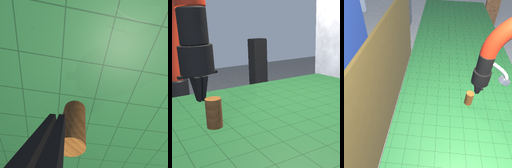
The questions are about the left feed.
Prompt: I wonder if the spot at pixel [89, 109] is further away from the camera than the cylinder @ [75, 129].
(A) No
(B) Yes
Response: (B)

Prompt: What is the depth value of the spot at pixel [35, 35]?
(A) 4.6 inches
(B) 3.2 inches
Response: (A)

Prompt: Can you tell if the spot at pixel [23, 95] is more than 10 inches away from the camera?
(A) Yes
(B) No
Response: (B)

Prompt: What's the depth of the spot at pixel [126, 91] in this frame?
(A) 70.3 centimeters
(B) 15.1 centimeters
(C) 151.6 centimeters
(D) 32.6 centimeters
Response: (B)

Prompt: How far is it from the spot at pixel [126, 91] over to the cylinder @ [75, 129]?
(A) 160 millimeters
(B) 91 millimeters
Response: (B)

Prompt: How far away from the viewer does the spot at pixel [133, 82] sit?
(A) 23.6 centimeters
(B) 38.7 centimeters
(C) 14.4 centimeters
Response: (C)

